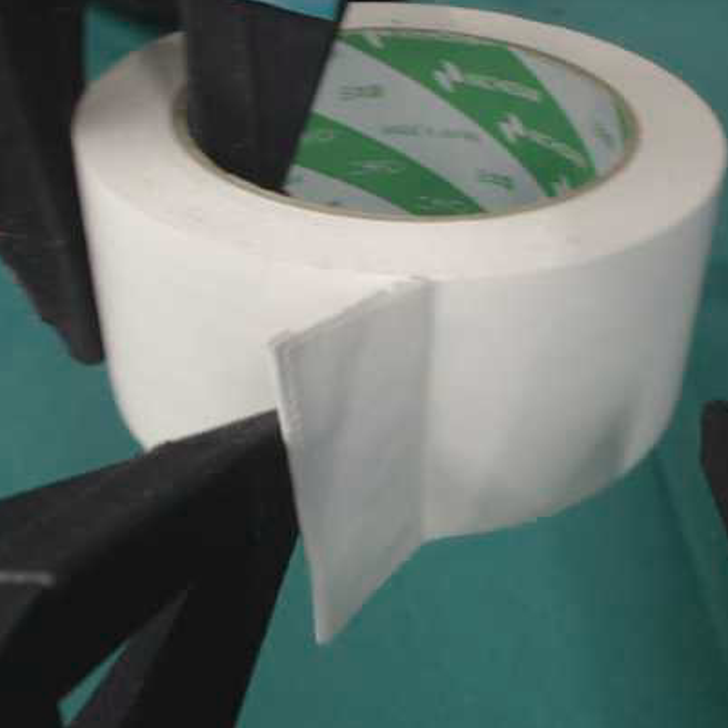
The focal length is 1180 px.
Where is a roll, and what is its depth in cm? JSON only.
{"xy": [466, 366], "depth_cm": 15.8}
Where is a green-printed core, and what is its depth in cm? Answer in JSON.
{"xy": [441, 124], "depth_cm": 23.4}
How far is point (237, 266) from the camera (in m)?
0.152
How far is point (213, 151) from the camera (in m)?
0.179
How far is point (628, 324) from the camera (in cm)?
17.0
